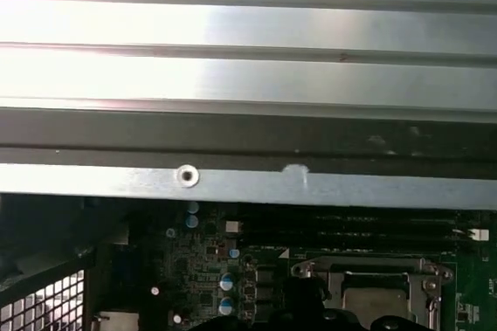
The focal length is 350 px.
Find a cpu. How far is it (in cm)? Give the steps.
Pixel: (375, 299)
Edges: (341, 307), (407, 307)
Size in the image = 407 − 341 = 66 px
Physical size ≈ 4.0 cm
Depth = focal length × physical size ÷ size in the image = 350 × 4.0 ÷ 66 = 21.2 cm
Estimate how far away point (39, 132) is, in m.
0.073
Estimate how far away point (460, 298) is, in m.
0.219
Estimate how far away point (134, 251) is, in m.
0.219
